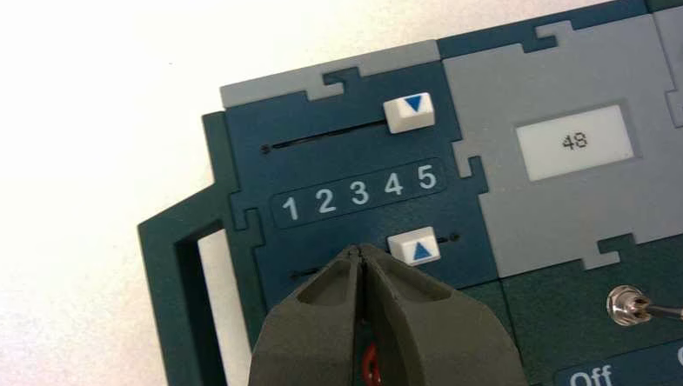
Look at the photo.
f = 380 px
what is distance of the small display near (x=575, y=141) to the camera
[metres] 0.168 m.
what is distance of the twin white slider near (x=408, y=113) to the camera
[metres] 0.152 m.
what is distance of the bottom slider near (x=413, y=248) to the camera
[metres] 0.147 m.
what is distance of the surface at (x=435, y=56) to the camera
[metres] 0.169 m.
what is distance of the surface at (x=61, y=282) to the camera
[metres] 0.241 m.
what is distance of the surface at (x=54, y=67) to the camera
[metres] 0.253 m.
